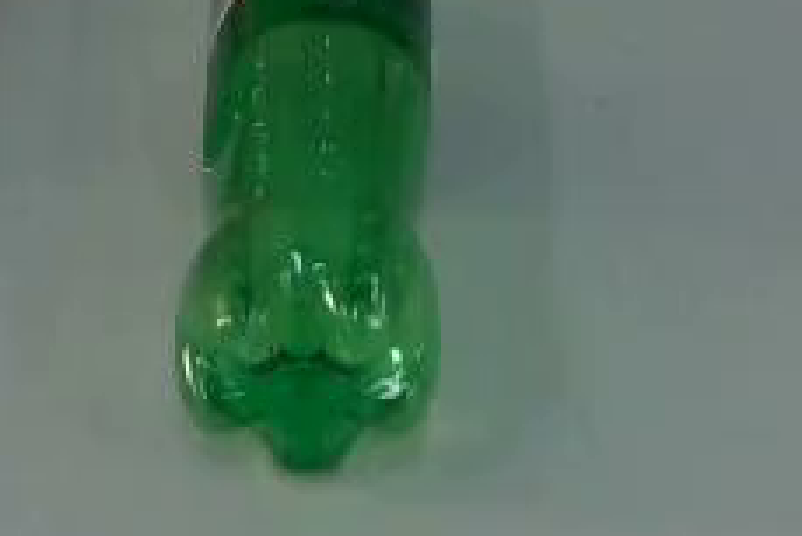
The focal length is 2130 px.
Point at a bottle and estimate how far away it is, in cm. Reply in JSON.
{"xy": [306, 310], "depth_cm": 47.4}
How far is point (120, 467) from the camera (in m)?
0.509
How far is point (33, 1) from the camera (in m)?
0.627
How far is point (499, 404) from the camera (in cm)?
51.6
